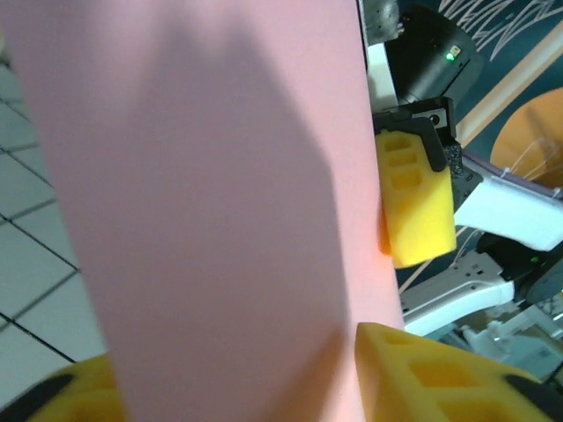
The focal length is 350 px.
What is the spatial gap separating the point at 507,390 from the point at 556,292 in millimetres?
455

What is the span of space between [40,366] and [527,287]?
520 millimetres

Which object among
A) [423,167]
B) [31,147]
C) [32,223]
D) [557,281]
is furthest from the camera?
[31,147]

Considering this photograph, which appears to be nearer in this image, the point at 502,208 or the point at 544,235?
the point at 502,208

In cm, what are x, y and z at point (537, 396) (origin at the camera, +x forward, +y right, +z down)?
(5.8, 4.3, 3.1)

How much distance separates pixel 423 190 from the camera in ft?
0.413

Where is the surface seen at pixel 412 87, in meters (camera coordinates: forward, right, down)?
(0.232, 0.089, -0.084)

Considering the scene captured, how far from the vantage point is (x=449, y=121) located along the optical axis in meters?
0.185

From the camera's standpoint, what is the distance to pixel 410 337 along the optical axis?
0.080 meters

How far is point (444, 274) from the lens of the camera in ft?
1.444

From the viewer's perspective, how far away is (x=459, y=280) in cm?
42.4

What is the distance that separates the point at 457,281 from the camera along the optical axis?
0.425 meters

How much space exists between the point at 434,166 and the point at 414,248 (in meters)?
0.032

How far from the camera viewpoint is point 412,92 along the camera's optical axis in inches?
9.16

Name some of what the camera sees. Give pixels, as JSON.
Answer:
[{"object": "paper", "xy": [221, 176]}]

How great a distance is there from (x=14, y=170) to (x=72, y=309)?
235 mm

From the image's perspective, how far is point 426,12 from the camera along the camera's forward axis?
0.222m

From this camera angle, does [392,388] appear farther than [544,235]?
No
